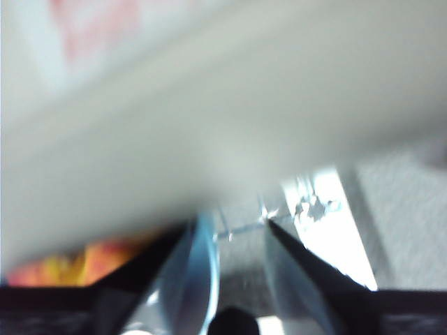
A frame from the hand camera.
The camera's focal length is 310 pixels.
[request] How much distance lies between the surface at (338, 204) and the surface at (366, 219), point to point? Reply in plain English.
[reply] The distance is about 0.8 in.
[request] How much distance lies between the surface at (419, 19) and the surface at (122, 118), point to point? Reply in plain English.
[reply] The distance is about 4.3 in.
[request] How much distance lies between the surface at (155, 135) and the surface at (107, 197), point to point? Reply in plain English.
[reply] The distance is about 1.3 in.
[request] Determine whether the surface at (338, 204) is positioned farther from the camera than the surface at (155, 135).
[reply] yes
